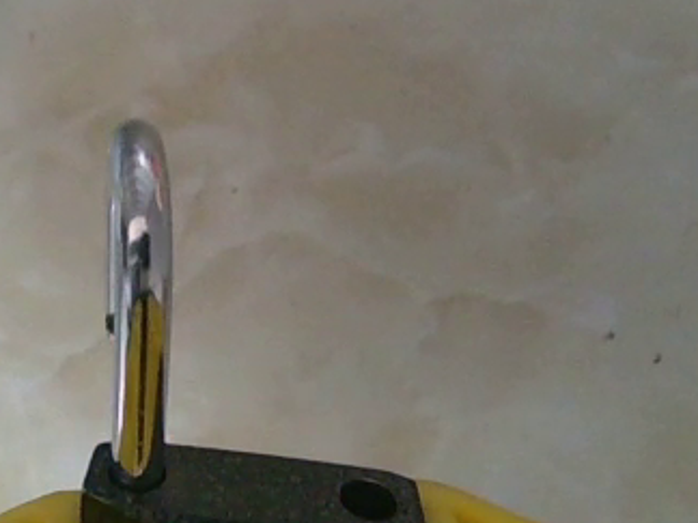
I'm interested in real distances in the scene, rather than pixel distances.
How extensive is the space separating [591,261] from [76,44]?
99mm

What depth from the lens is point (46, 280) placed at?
0.154 m

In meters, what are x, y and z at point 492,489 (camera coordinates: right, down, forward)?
(0.024, 0.039, 0.151)

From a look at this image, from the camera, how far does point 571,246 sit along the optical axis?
0.149m

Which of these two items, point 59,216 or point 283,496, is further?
point 59,216

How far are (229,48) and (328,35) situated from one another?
18 millimetres

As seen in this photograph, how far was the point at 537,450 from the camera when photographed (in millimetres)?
151

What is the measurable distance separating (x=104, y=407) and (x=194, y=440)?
18 millimetres

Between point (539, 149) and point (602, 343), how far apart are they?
0.034 meters

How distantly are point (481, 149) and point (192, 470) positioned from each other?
8.4 centimetres

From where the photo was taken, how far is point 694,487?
0.150m

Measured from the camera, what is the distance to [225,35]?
0.150 metres

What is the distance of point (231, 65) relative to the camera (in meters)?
0.151

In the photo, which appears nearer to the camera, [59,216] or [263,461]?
[263,461]

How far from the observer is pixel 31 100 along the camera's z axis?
0.501ft

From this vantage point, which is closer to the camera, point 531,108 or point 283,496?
point 283,496

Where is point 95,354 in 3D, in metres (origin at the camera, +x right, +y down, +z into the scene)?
(-0.047, 0.017, 0.154)

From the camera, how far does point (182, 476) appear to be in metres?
0.085

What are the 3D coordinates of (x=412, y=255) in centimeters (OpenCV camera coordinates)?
(1.0, -0.1, 15.0)

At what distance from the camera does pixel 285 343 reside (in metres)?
0.152
